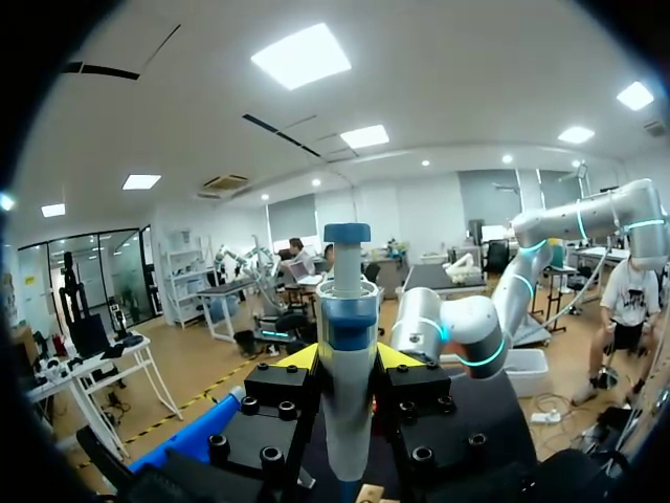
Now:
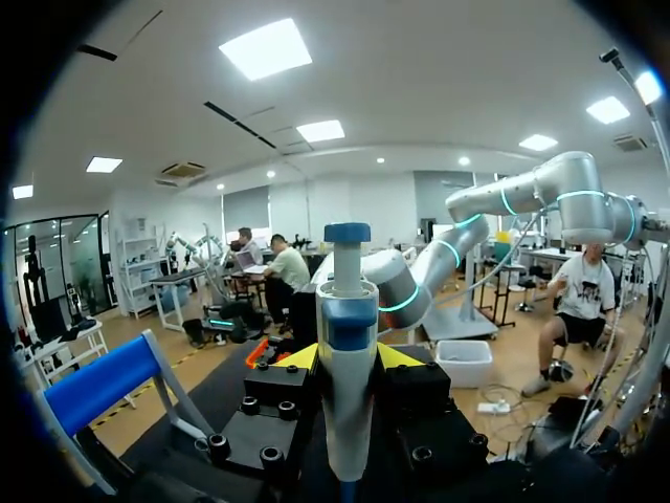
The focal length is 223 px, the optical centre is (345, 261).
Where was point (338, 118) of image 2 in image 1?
[382, 123]
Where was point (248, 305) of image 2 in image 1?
[304, 316]
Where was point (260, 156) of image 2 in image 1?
[303, 165]
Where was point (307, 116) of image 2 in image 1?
[350, 123]
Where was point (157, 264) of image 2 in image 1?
[204, 275]
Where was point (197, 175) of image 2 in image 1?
[240, 187]
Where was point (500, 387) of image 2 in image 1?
[552, 396]
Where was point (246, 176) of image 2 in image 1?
[291, 186]
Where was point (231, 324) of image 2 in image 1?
[286, 335]
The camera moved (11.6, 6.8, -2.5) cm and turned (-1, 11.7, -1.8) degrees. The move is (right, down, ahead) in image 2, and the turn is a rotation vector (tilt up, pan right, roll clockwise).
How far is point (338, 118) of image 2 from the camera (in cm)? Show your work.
Same point in image 1: (382, 123)
Lens distortion: too large to triangulate
Depth by eye ~ 249.9 cm
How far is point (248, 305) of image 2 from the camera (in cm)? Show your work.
Same point in image 1: (304, 316)
Lens distortion: too large to triangulate
Depth by eye ~ 200.3 cm
